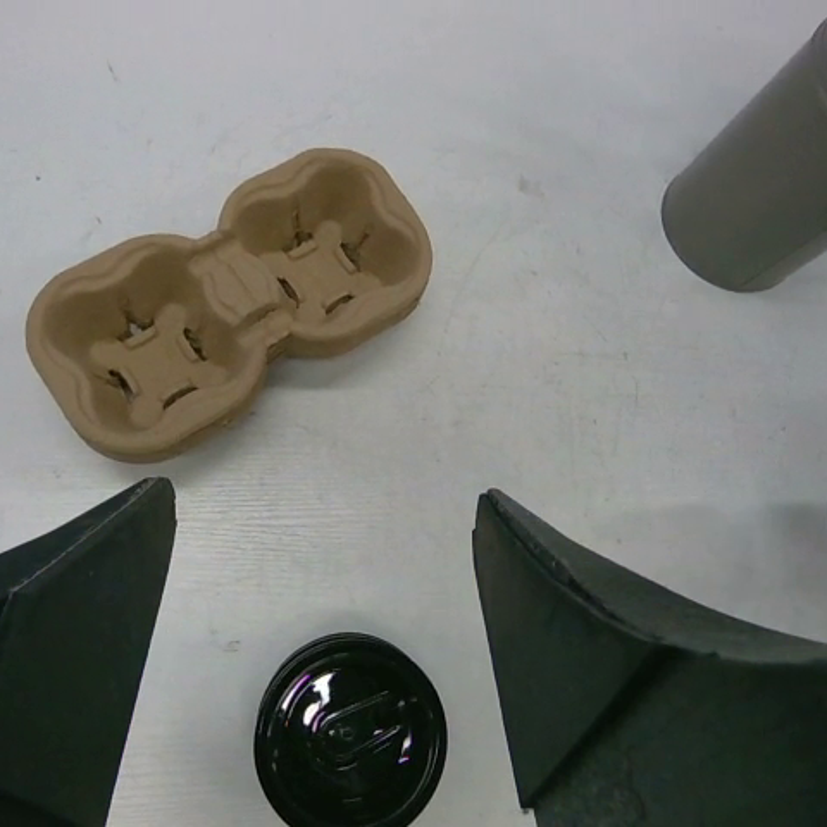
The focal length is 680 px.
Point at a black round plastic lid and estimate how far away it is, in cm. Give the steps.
Location: (350, 727)
Opposite edges: (257, 730), (445, 730)
Span in the image = 445 − 257 = 188 px
Physical span ≈ 8.8 cm
Depth = focal length × physical span / span in the image = 680 × 8.8 / 188 = 31.8 cm
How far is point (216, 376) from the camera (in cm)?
37.7
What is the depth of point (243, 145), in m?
0.45
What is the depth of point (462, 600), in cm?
38.4
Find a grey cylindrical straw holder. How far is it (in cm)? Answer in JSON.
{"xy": [802, 171], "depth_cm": 37.3}
